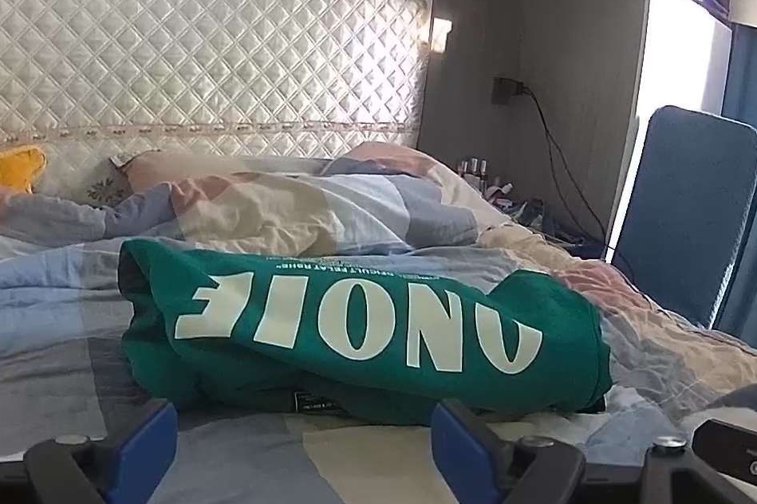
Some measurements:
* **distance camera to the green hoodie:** 54cm
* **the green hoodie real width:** 15cm
